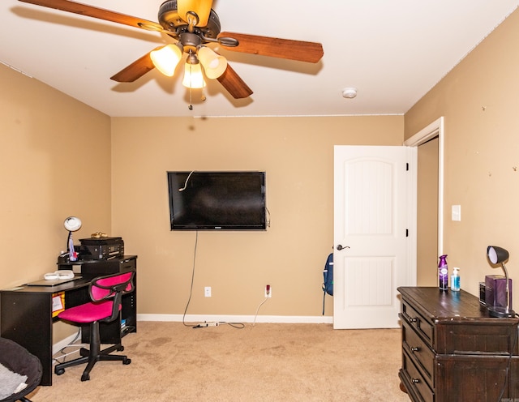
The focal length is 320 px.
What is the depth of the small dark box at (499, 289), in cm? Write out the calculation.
Opposite edges: (498, 275), (498, 307)
Physical span ≈ 18.3 cm
Apparent span = 307 - 275 = 32 px
Distance = focal length * physical span / apparent span = 320 * 18.3 / 32 = 183.0 cm
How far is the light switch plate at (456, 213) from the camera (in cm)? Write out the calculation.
Opposite edges: (456, 204), (456, 221)
Physical span ≈ 12.9 cm
Apparent span = 221 - 204 = 17 px
Distance = focal length * physical span / apparent span = 320 * 12.9 / 17 = 242.8 cm
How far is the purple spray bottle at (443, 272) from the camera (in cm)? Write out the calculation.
Opposite edges: (442, 254), (444, 290)
Physical span ≈ 26.8 cm
Apparent span = sqrt((444 - 442)^2 + (290 - 254)^2) = 36 px
Distance = focal length * physical span / apparent span = 320 * 26.8 / 36 = 238.2 cm
